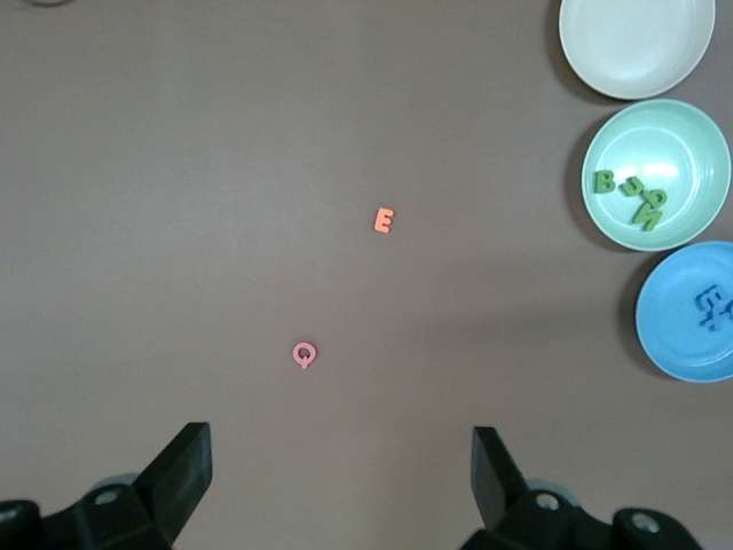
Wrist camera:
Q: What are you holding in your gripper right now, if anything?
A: Nothing
Q: Does the surface at [201, 489] appear closer to the camera than the spot @ [384, 221] in this picture? Yes or no?
A: Yes.
Q: How far does the spot @ [384, 221] sit from the surface at [283, 427]? Answer in a sentence.
A: It's about 0.340 meters.
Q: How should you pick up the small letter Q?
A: Pinch it gently by its edges
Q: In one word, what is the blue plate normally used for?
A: Eating
